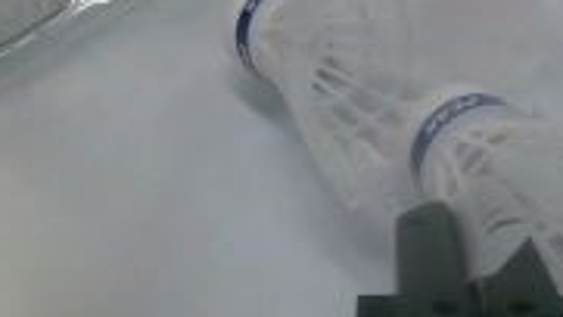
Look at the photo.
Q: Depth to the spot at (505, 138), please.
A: roughly 12 centimetres
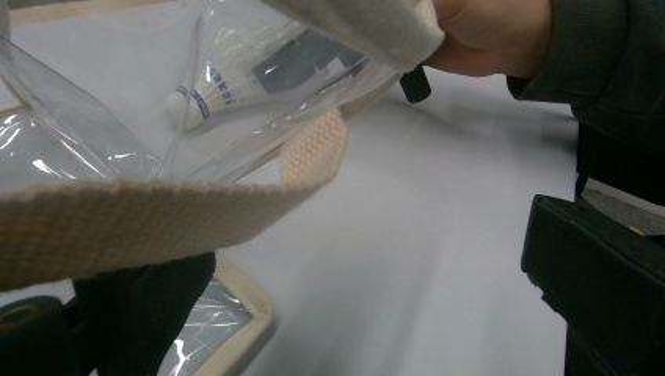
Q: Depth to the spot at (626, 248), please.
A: roughly 6 centimetres
